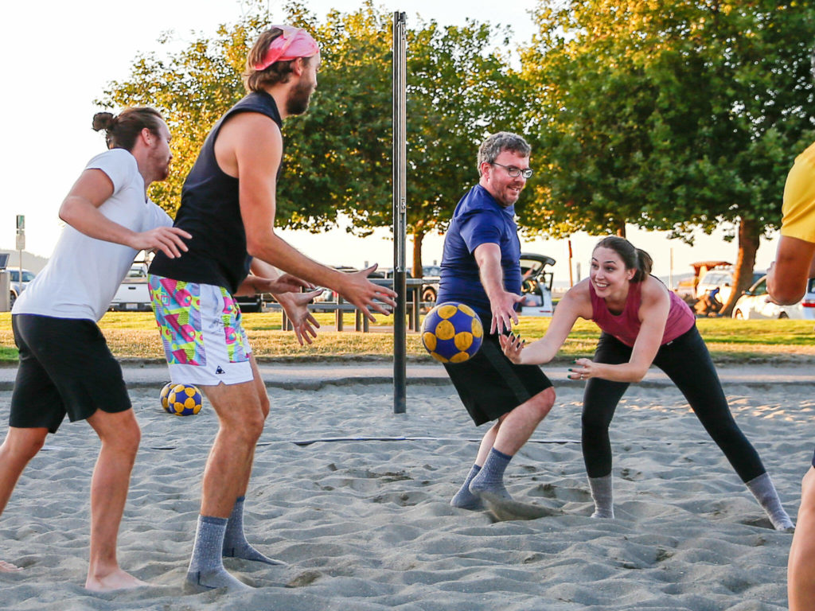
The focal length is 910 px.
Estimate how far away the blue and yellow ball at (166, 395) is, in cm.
857.8
